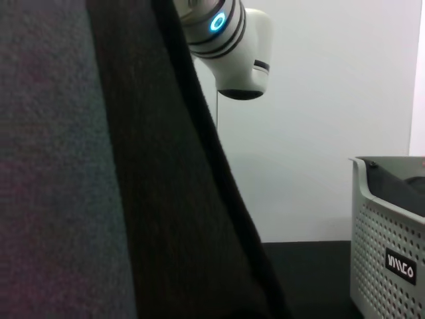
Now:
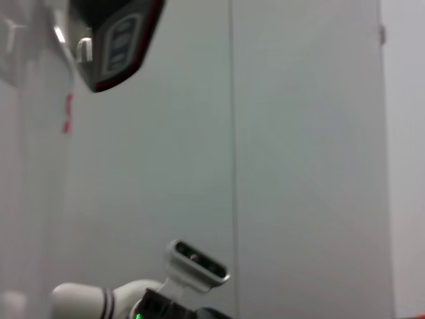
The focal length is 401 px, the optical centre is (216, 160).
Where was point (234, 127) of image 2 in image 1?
out of view
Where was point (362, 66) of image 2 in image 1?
out of view
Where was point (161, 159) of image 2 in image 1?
out of view
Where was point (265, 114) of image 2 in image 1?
out of view
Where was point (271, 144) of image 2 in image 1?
out of view
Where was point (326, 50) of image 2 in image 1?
out of view
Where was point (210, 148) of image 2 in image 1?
out of view
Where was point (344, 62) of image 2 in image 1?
out of view
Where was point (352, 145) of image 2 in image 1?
out of view
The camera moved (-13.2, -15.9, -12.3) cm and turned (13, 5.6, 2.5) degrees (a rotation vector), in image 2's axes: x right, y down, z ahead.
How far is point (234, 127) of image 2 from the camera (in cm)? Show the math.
Match in image 1: out of view, so can't triangulate
Depth by eye: about 93.7 cm
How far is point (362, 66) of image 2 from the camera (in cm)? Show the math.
Match in image 1: out of view, so can't triangulate
Depth by eye: about 101.7 cm
